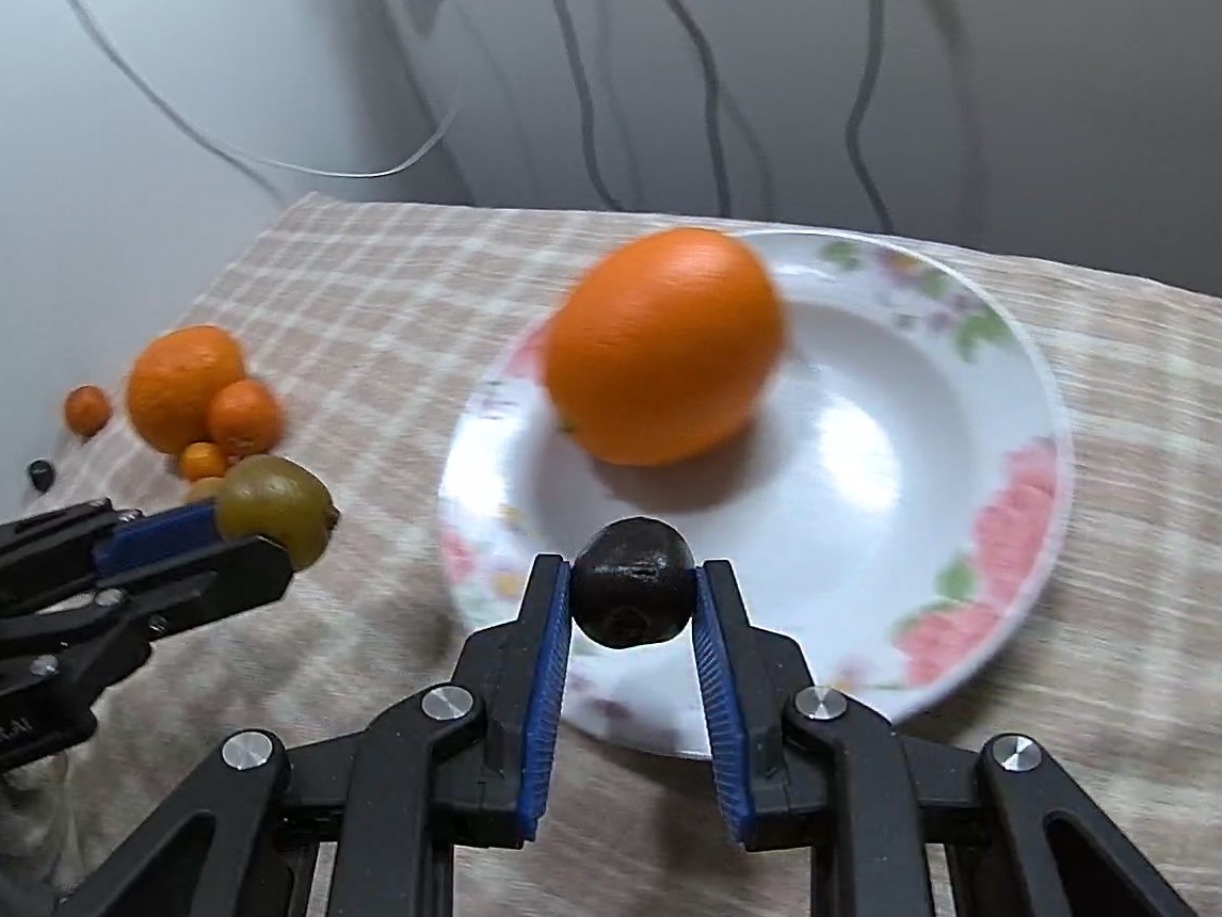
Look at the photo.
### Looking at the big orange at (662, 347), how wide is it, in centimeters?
7.2 cm

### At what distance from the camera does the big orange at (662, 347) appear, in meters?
0.168 m

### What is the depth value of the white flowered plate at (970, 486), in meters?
0.157 m

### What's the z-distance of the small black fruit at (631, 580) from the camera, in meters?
0.113 m

